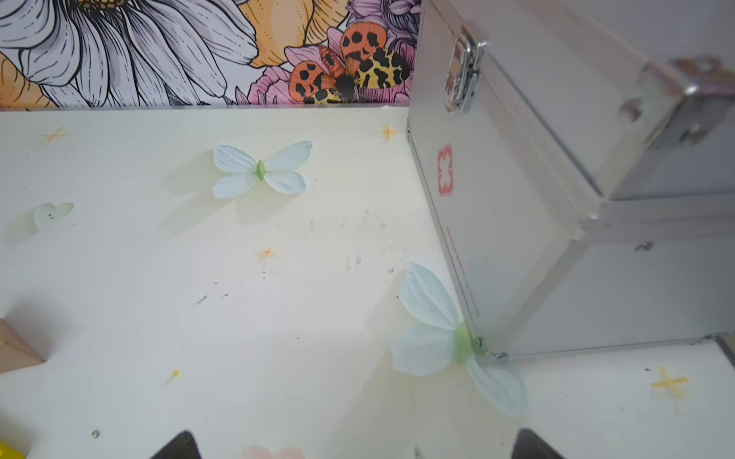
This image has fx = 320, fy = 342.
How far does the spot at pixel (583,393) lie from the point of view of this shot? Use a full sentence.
The photo places the spot at pixel (583,393) at a depth of 18.5cm.
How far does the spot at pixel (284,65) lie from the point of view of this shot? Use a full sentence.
The photo places the spot at pixel (284,65) at a depth of 41.9cm.
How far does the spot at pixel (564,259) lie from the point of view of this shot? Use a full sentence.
The photo places the spot at pixel (564,259) at a depth of 12.9cm.
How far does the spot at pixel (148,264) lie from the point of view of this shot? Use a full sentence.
The photo places the spot at pixel (148,264) at a depth of 23.8cm.
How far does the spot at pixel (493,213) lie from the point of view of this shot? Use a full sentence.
The photo places the spot at pixel (493,213) at a depth of 17.7cm.
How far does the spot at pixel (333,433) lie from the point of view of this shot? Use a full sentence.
The photo places the spot at pixel (333,433) at a depth of 16.8cm.
